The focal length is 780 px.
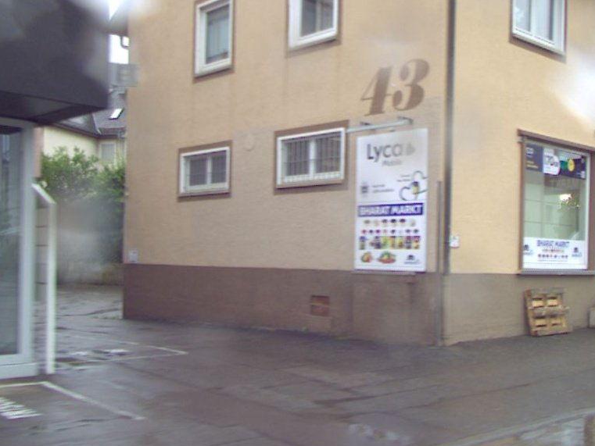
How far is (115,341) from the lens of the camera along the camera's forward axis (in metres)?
12.3

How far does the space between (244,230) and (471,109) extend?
5.23m

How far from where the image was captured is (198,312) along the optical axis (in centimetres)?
1671

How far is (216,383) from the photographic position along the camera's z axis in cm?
886

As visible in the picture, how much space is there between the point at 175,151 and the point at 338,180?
526 centimetres

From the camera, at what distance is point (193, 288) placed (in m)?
16.9

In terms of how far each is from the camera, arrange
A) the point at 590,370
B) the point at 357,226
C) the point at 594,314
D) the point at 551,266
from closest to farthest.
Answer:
the point at 590,370, the point at 357,226, the point at 551,266, the point at 594,314

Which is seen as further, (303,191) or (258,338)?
(303,191)

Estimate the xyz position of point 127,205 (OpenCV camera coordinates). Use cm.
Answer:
(-418, -40, 1905)

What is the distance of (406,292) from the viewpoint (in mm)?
12441

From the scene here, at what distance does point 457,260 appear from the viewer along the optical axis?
12.4 meters

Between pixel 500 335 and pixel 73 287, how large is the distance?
78.0 feet

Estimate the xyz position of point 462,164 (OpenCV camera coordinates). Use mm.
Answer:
(2643, -894, 12562)

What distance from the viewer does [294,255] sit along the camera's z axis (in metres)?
14.6

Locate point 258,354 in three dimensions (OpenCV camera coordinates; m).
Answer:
(-0.56, 1.82, 11.10)

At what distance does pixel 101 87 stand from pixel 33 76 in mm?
755

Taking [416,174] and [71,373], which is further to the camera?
[416,174]

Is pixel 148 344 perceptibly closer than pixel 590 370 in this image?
No

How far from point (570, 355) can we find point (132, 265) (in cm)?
1089

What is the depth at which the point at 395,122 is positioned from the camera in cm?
1233

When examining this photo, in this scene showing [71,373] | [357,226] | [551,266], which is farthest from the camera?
[551,266]

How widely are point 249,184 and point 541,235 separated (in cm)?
568

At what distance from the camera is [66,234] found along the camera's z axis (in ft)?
118
